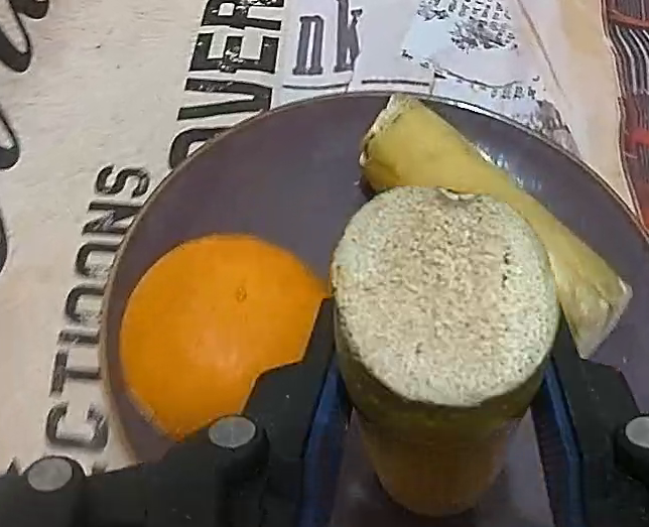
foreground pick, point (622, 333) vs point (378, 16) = point (622, 333)
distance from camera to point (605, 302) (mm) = 176
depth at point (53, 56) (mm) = 265
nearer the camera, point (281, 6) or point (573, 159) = point (573, 159)
